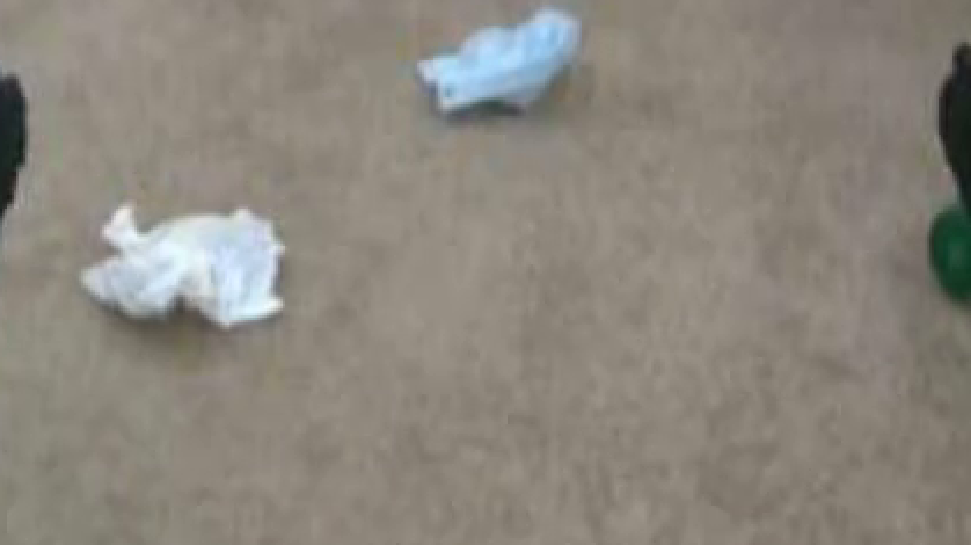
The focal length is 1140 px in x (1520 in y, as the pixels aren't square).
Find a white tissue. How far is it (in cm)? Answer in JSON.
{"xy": [214, 263], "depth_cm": 61.6}
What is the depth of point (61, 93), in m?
0.79
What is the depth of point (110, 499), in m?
0.51
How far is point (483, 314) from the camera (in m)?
0.63
